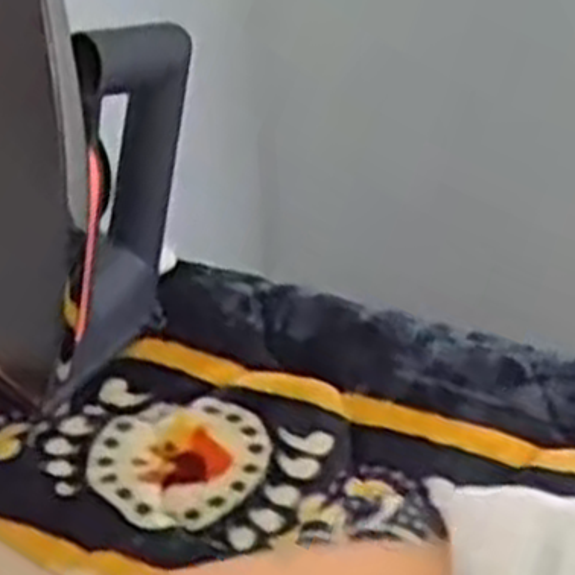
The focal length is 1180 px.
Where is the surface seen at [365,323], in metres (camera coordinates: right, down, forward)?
(0.039, 0.018, 0.576)

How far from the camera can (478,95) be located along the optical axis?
47.1 cm

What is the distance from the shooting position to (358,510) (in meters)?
0.495

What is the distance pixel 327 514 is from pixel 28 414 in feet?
0.506

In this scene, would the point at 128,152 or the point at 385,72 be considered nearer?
the point at 385,72

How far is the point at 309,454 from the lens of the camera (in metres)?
0.522

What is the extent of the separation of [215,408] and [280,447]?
0.041m

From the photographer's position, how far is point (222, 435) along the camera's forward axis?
53.4 centimetres

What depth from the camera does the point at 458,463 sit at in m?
0.516

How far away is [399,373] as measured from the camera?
554 mm

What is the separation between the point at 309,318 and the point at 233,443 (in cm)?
8.4

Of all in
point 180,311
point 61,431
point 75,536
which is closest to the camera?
point 75,536

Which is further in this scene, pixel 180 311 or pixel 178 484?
pixel 180 311

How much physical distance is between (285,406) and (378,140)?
0.131 metres

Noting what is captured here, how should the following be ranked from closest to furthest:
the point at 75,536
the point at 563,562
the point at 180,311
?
the point at 563,562 < the point at 75,536 < the point at 180,311

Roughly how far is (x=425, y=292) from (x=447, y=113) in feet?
0.488

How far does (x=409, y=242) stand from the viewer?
593mm

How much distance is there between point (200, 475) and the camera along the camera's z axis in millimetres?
524

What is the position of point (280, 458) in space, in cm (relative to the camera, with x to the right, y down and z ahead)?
(-0.3, 7.6, 52.3)

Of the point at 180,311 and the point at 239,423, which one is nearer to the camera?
the point at 239,423

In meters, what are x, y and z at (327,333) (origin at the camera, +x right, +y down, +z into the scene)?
(0.020, 0.023, 0.576)

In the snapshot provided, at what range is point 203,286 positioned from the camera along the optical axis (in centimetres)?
61.5

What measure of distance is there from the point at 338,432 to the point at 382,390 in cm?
3.1
